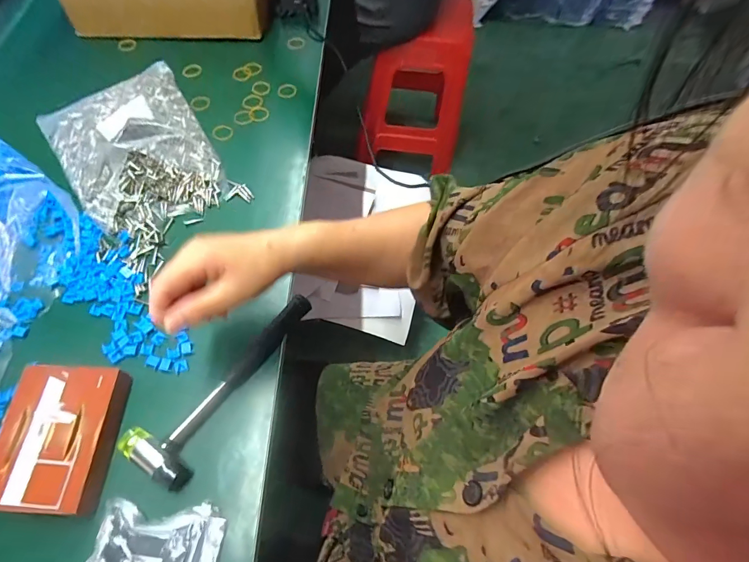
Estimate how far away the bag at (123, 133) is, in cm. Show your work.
Opposite edges: (90, 95), (164, 231)
True size ~ 22.4 cm
Size in the image = sqrt((164 - 90)**2 + (231 - 95)**2) = 155 px
Focal length ~ 380 px
Distance = focal length * true size / size in the image = 380 * 22.4 / 155 = 54.9 cm
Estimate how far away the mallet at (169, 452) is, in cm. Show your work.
Opposite edges: (298, 294), (157, 482)
True size ~ 25.8 cm
Size in the image = sqrt((298 - 157)**2 + (482 - 294)**2) = 235 px
Distance = focal length * true size / size in the image = 380 * 25.8 / 235 = 41.7 cm
